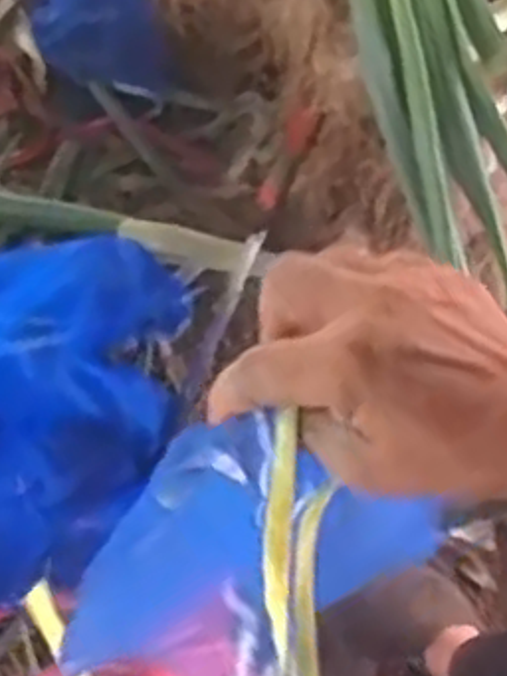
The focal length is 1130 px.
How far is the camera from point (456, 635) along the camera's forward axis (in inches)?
41.41

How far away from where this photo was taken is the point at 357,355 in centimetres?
37.6

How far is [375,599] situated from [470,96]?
505 mm

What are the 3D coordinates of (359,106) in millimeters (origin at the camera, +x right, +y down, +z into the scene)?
(109, -237, 1154)

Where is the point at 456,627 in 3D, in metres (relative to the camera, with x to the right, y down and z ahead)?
(0.194, 0.276, 1.065)

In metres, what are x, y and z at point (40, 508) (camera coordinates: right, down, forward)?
(-0.208, 0.167, 1.129)

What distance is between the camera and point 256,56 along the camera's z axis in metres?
1.278

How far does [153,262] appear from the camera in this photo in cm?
122.6

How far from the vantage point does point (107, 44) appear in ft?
4.354

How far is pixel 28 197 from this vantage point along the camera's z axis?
1.274 metres

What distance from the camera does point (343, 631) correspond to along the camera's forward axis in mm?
1119

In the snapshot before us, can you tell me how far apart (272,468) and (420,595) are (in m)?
0.743

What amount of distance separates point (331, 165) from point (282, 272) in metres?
0.819

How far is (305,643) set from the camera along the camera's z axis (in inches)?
16.71

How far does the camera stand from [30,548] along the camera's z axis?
1.128 metres
